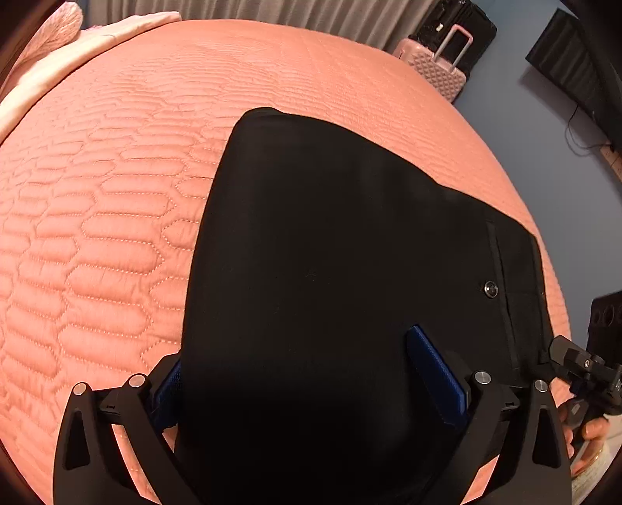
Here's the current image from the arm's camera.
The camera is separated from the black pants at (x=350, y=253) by 144 mm.
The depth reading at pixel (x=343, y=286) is 131 mm.
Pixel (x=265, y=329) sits 104 mm from the camera.
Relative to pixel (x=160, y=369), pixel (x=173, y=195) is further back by 68 mm.
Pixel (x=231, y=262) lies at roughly 111 mm from the camera.
